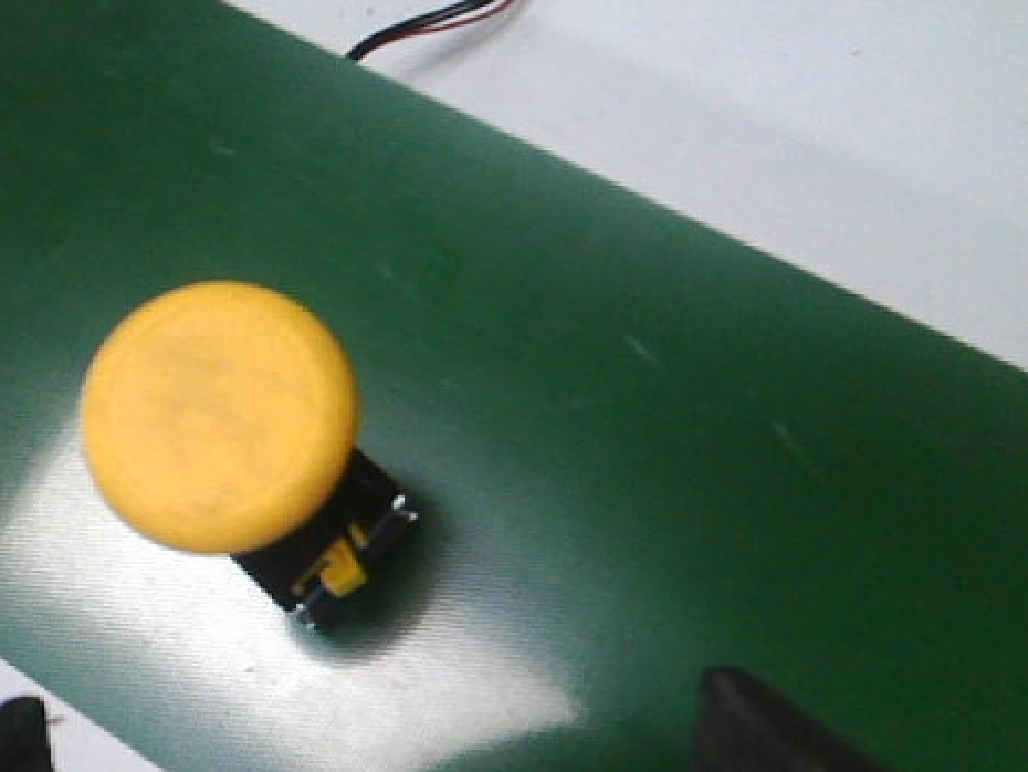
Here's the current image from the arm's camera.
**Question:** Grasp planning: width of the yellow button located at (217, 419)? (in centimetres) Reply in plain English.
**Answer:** The yellow button located at (217, 419) is roughly 3.7 cm across.

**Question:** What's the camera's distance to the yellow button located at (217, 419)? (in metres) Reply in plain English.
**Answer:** The yellow button located at (217, 419) has a depth from the camera of 0.140 m.

